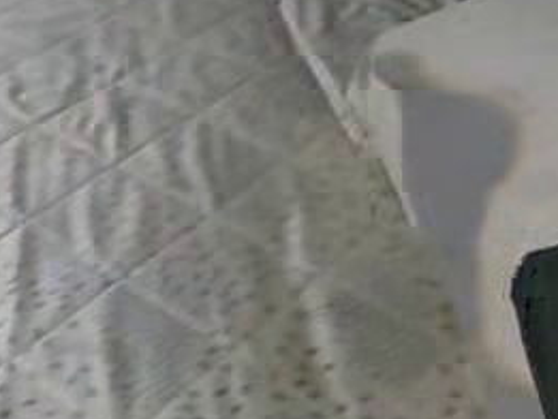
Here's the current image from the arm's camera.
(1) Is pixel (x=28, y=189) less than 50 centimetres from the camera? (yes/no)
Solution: No.
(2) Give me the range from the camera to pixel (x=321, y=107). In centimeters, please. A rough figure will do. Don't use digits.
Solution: Seventy-seven centimetres.
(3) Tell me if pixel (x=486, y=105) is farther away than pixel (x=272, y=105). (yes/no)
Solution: No.
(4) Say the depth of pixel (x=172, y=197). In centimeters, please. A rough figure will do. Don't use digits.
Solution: Sixty-seven centimetres.
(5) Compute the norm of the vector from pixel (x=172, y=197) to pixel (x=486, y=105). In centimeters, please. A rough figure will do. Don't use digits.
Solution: Twenty-four centimetres.
